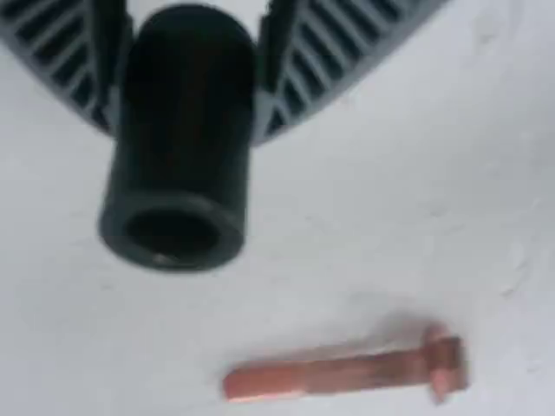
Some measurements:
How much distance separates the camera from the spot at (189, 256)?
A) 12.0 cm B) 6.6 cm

B

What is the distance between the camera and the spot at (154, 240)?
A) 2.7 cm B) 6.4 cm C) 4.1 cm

B

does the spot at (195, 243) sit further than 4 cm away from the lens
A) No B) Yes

B

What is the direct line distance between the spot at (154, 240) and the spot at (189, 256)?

0.6 cm

